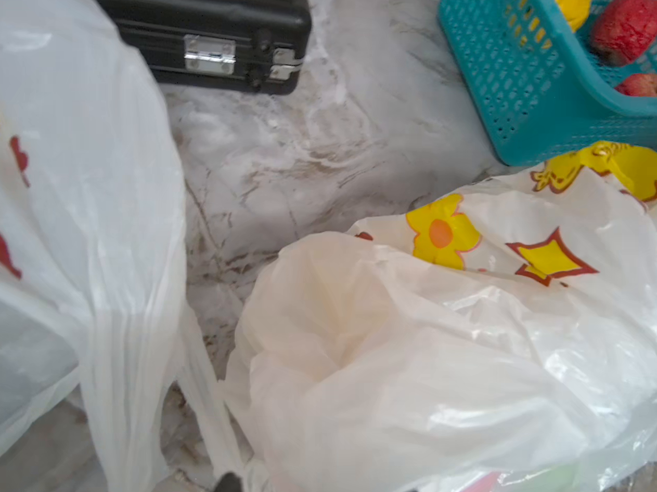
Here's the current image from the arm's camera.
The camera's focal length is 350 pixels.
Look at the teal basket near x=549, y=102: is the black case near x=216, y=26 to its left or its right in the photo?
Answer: Left
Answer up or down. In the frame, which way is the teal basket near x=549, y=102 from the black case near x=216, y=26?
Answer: Down
